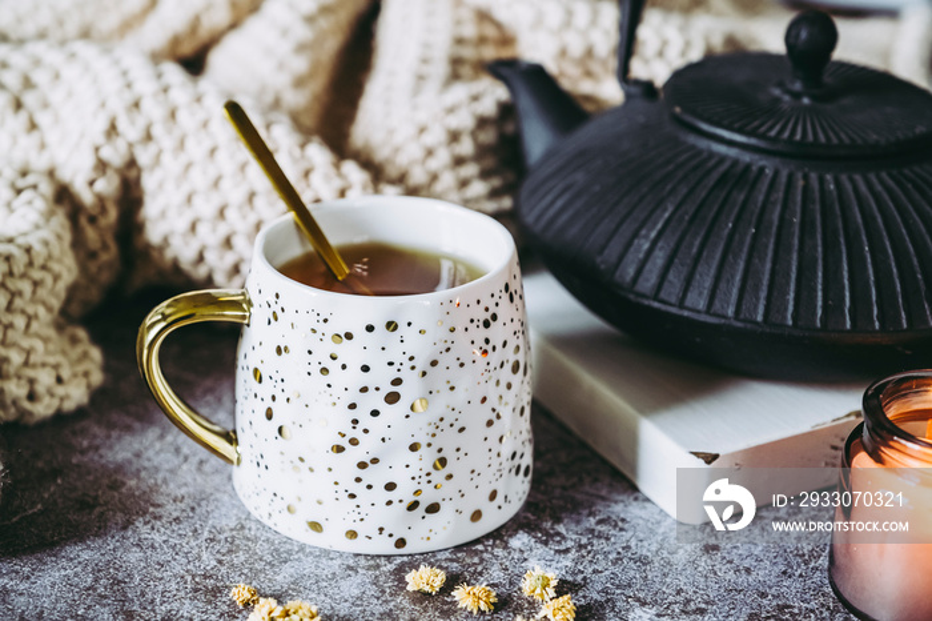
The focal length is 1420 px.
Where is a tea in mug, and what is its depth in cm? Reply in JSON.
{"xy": [382, 271], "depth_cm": 47.3}
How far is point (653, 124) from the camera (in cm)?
51.0
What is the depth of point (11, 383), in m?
0.477
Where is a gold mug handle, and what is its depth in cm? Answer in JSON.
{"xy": [153, 369], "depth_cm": 44.8}
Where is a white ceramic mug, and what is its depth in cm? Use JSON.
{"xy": [372, 387], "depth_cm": 42.2}
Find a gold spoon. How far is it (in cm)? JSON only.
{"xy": [288, 192], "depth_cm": 45.1}
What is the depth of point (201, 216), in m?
0.535
